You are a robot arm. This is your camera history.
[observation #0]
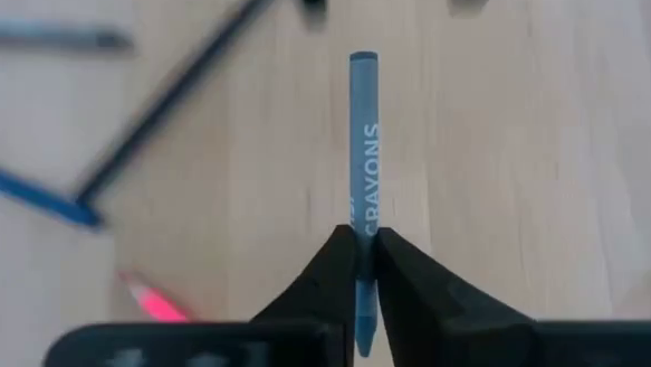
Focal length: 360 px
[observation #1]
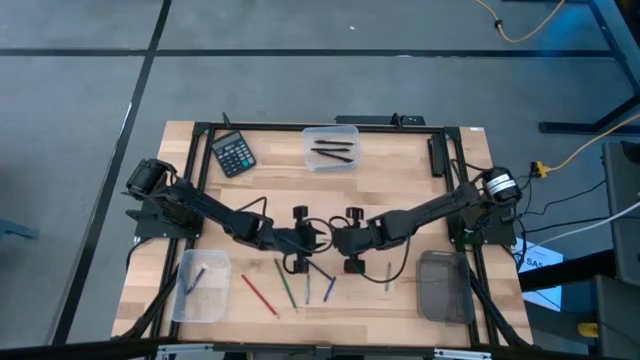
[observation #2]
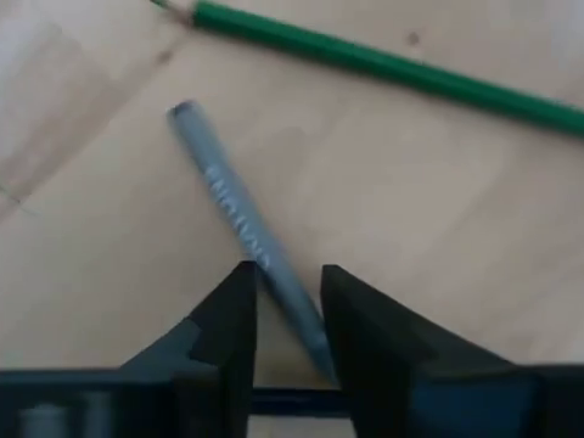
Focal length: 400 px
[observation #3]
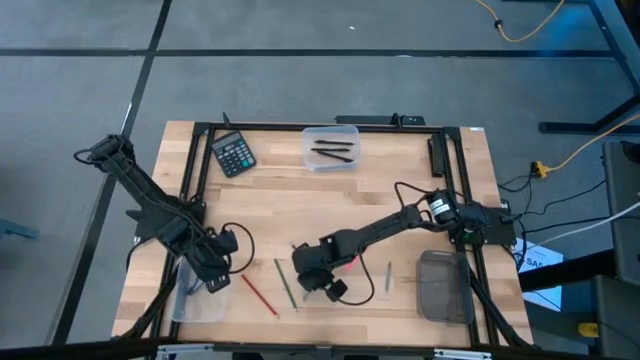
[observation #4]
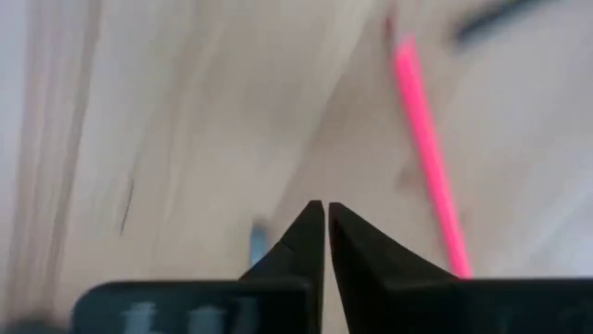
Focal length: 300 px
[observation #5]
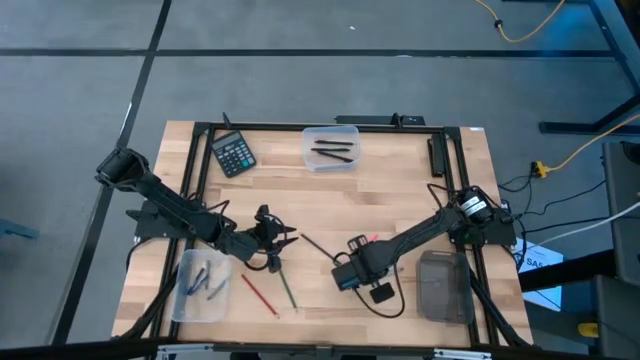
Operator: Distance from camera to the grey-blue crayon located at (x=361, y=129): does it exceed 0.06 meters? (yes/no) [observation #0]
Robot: Yes.
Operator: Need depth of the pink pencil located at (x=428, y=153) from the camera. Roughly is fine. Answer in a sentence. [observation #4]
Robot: The pink pencil located at (x=428, y=153) lies at roughly 0.14 meters from the camera.
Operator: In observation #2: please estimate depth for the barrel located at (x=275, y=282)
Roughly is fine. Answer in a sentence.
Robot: Relative to the camera, the barrel located at (x=275, y=282) sits at a depth of 0.10 meters.
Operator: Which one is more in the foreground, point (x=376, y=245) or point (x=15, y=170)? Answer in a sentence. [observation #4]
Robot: Between point (x=376, y=245) and point (x=15, y=170), the lens is nearest to point (x=376, y=245).
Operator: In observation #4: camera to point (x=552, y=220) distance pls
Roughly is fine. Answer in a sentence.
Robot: The camera is separated from point (x=552, y=220) by 0.15 meters.
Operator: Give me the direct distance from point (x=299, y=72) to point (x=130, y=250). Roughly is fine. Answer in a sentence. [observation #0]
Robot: The 3D distance between point (x=299, y=72) and point (x=130, y=250) comes to 0.11 meters.
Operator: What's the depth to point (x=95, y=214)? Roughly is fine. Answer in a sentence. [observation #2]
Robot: The range from the camera to point (x=95, y=214) is 0.09 meters.
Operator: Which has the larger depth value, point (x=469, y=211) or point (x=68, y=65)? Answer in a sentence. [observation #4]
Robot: As for point (x=469, y=211) and point (x=68, y=65), the farther away is point (x=469, y=211).
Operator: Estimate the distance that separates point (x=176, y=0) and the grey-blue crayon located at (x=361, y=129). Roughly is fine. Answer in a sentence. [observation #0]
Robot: The Euclidean distance from point (x=176, y=0) to the grey-blue crayon located at (x=361, y=129) measures 0.13 meters.
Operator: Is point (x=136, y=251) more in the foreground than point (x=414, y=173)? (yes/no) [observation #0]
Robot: Yes.
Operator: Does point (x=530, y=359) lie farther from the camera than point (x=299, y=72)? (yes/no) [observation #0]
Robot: No.
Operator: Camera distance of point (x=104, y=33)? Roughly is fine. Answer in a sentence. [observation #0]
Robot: From where the picture was taken, point (x=104, y=33) is about 0.17 meters away.
